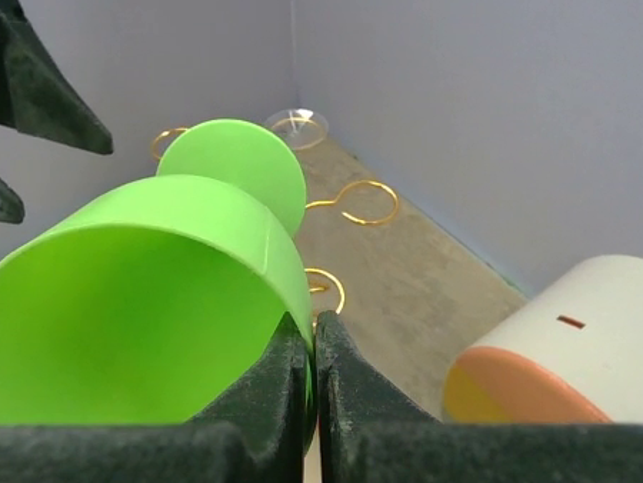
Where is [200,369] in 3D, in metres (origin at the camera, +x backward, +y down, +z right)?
(-0.182, 0.042, -0.040)

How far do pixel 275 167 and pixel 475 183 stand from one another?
543mm

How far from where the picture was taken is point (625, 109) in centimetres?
54.3

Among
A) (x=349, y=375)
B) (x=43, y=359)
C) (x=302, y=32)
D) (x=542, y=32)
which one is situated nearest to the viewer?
(x=349, y=375)

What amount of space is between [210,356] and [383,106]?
71.5 cm

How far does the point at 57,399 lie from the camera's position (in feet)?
0.499

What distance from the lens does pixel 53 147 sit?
79.2 cm

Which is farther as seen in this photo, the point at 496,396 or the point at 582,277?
the point at 582,277

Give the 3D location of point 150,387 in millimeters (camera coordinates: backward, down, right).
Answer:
(-175, 46, -54)

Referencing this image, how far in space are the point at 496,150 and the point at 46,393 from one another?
64.7 centimetres

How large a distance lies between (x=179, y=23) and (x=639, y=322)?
2.265ft

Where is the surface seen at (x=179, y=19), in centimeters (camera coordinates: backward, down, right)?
(-79.9, -31.4, -20.2)

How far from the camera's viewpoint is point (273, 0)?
88.1cm

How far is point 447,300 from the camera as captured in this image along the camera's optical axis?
755 mm

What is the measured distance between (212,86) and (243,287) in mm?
776

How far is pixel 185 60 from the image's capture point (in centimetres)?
84.3

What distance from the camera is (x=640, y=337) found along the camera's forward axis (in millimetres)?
422

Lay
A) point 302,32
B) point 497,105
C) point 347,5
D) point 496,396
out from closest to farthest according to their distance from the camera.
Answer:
point 496,396 → point 497,105 → point 347,5 → point 302,32

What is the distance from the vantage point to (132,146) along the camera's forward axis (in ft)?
2.875

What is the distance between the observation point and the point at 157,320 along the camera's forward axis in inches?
7.21

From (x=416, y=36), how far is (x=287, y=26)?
0.282 m

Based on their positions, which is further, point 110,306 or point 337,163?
point 337,163

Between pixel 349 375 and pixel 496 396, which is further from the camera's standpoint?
pixel 496 396
